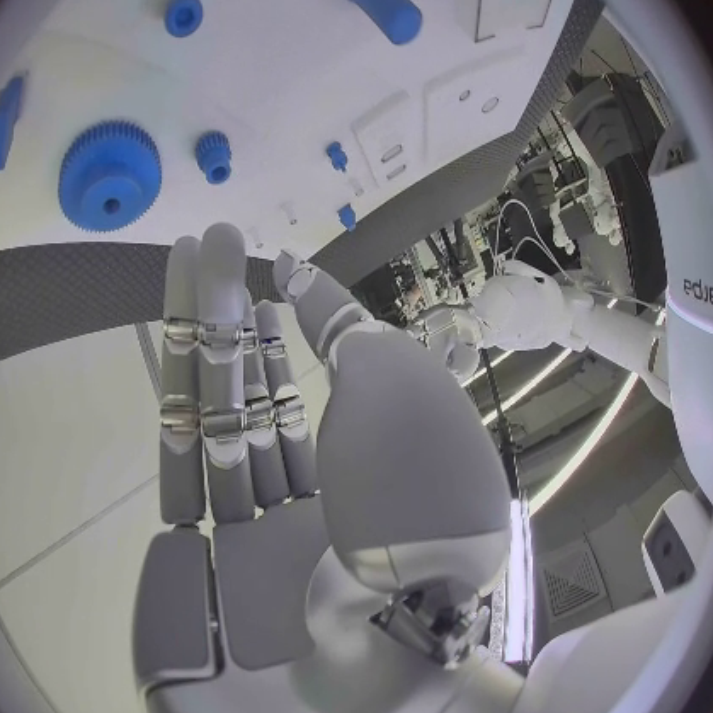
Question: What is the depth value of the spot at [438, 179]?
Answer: Approximately 32.7 centimeters.

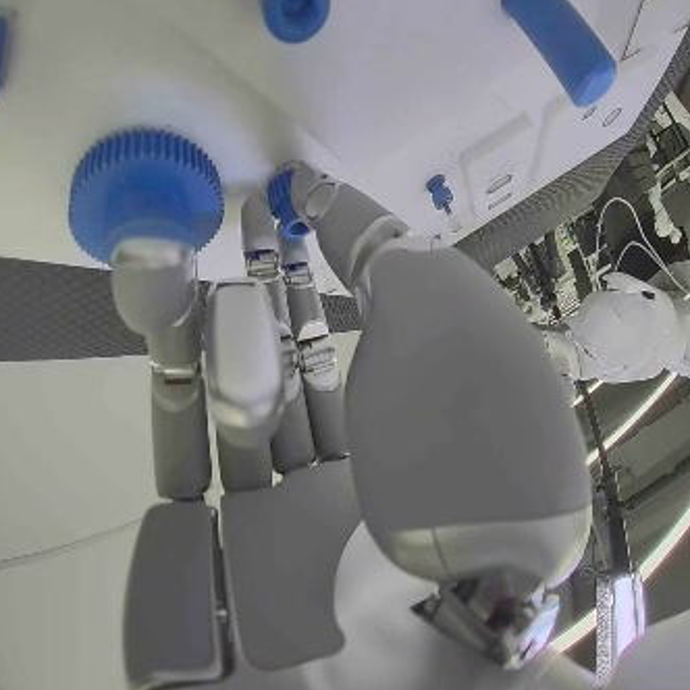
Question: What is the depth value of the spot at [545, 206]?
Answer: Approximately 34.3 centimeters.

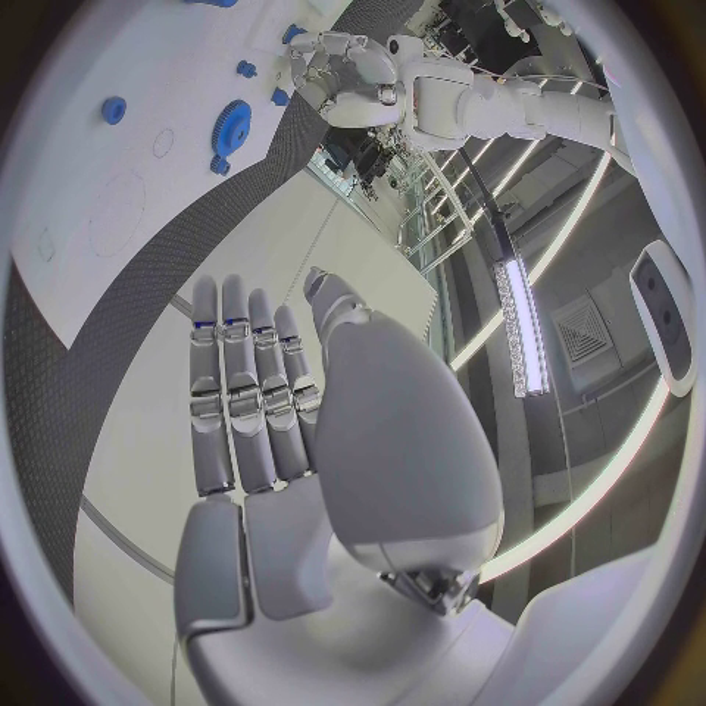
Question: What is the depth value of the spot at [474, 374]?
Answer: Approximately 232.0 centimeters.

